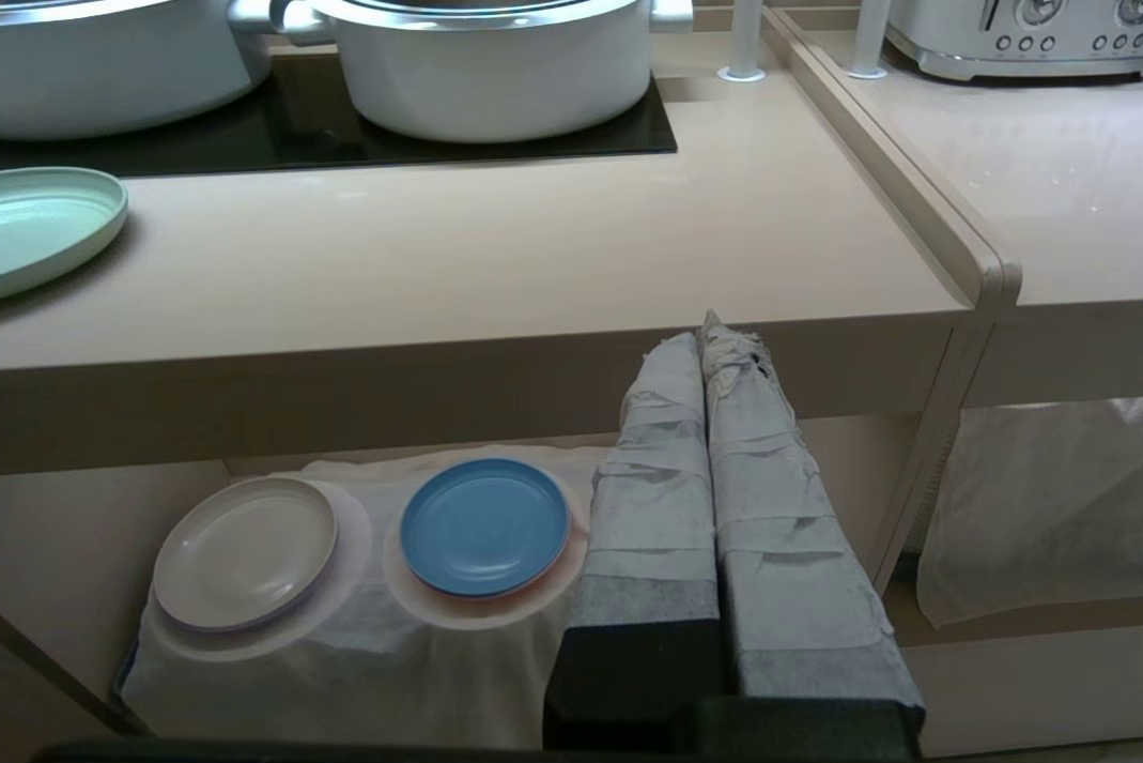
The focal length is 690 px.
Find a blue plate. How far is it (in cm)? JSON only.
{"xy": [487, 515], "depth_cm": 80.6}
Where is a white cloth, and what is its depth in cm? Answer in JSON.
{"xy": [1118, 499], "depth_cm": 77.1}
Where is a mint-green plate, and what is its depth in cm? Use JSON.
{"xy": [40, 215], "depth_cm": 54.3}
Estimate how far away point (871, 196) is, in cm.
55.7
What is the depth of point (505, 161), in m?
0.611
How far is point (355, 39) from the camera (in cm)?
58.2
